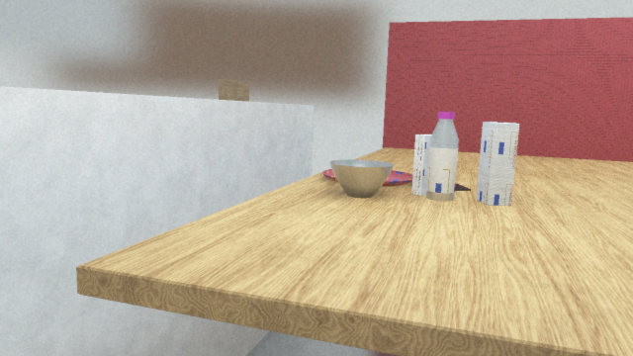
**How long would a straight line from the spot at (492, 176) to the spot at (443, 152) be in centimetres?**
9.3cm

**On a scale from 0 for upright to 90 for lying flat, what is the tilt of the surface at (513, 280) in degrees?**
90°

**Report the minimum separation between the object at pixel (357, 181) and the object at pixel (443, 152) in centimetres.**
6.6cm

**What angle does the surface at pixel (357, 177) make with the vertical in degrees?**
28°

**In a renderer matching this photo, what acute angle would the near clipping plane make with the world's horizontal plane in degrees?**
82°

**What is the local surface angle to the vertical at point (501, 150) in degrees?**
0°

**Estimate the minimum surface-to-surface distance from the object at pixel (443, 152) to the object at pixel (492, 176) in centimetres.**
4.2cm

